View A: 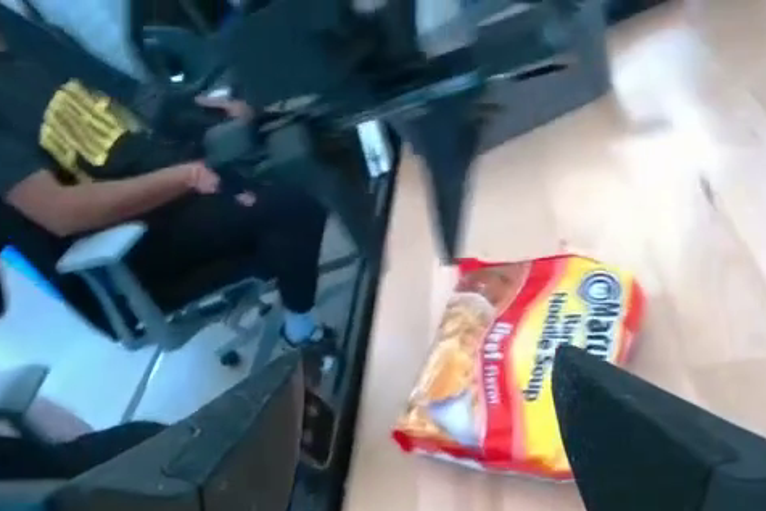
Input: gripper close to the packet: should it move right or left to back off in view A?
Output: left
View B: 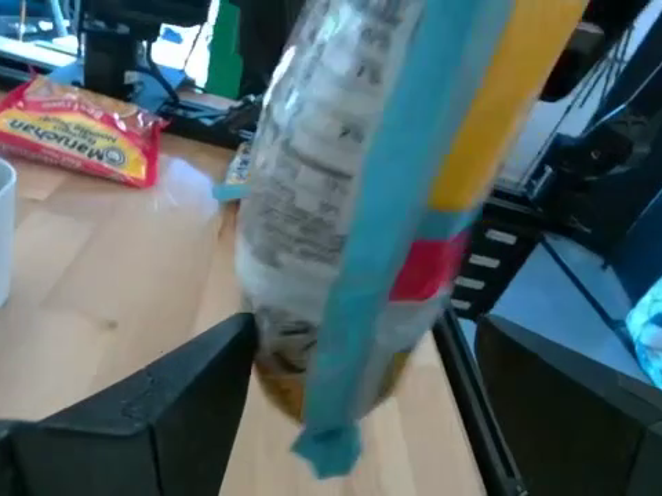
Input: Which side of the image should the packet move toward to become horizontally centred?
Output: right
